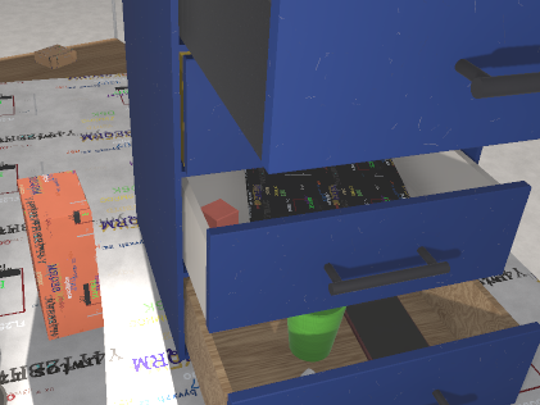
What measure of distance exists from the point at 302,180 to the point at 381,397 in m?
0.282

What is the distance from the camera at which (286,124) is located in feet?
1.131

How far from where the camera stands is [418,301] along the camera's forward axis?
81.8 centimetres

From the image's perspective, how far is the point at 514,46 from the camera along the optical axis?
1.206 ft

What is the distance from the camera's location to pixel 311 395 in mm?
564

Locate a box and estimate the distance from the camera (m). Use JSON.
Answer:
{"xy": [62, 253], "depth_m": 0.681}

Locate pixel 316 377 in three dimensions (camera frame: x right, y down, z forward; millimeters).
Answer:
(40, 153, 563)

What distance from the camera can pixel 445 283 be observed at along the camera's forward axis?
660mm

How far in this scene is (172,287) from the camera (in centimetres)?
69.8

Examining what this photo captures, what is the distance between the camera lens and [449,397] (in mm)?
643

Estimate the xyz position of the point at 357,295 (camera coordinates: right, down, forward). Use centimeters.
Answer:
(8.4, 9.0, 62.4)

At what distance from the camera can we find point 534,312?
829 mm
